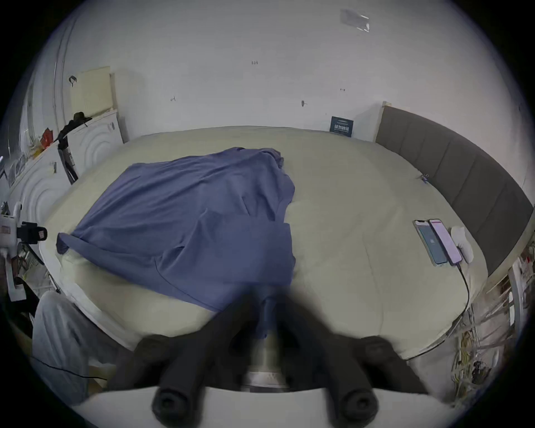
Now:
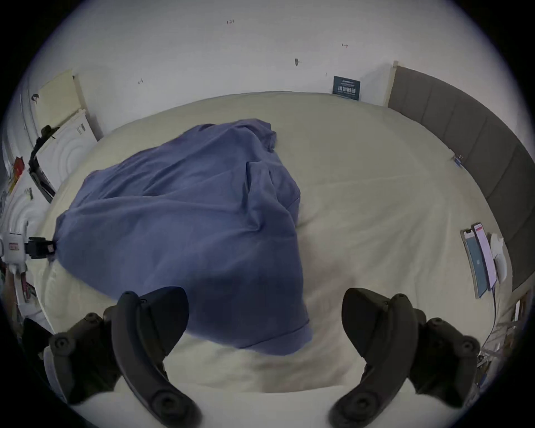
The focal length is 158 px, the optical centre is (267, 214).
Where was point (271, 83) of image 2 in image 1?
[281, 120]
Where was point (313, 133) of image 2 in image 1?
[307, 161]
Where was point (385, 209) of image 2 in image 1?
[344, 200]
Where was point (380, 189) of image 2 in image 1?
[343, 191]
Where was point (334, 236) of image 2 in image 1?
[312, 207]
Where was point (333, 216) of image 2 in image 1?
[312, 199]
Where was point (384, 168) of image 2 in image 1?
[350, 181]
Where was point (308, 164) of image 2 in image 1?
[302, 177]
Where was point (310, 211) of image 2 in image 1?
[300, 196]
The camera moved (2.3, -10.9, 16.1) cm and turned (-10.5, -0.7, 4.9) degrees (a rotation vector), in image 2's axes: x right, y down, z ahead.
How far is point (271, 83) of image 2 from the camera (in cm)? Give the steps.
Same point in image 1: (281, 120)
Lens distortion: too large to triangulate
Estimated depth ~ 69.2 cm
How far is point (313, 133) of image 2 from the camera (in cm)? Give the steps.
Same point in image 1: (307, 161)
Lens distortion: too large to triangulate
Estimated depth ~ 30.8 cm
